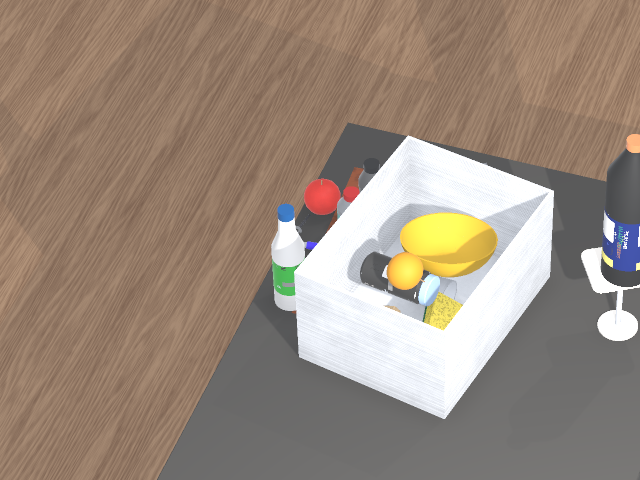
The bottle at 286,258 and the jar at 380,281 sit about 0.18 metres from each other.
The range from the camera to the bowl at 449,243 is 4.61 metres.
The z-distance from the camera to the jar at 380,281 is 4.50 metres.
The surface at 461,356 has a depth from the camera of 4.39 metres.
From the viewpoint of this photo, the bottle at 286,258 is 4.53 metres away.
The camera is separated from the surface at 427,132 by 6.08 metres.
